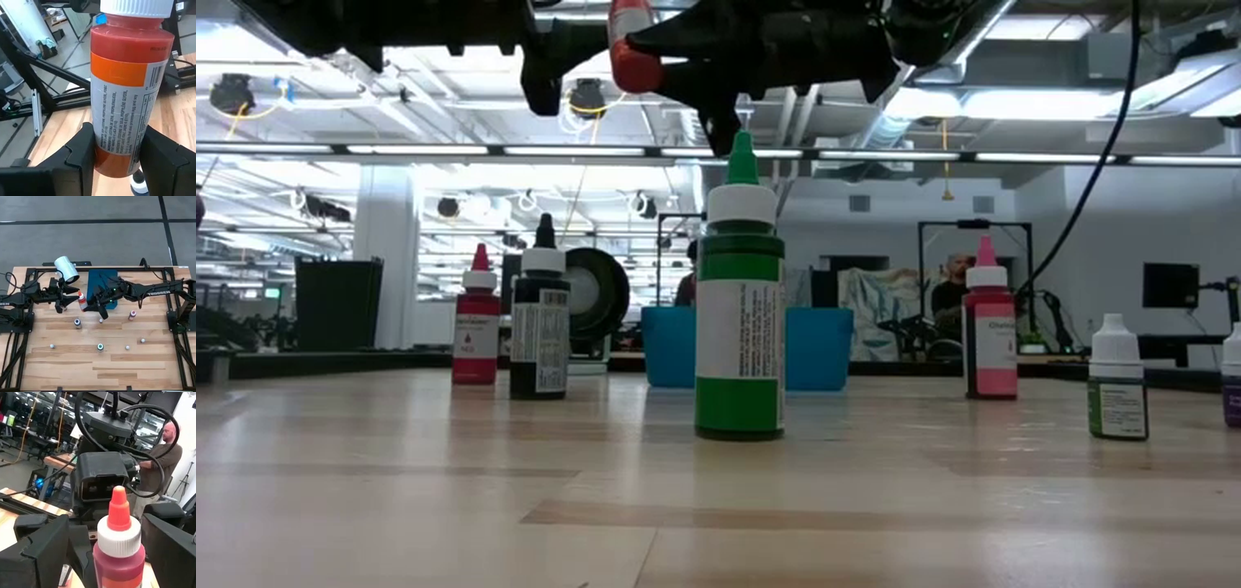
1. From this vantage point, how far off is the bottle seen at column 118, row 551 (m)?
0.10 m
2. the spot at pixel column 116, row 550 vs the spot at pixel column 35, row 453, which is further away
the spot at pixel column 35, row 453
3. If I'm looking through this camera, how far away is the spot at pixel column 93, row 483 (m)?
0.18 m
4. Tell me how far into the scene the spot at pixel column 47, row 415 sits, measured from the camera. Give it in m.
4.04 m
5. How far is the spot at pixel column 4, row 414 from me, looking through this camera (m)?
4.10 m
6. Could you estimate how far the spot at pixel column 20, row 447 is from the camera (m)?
4.47 m
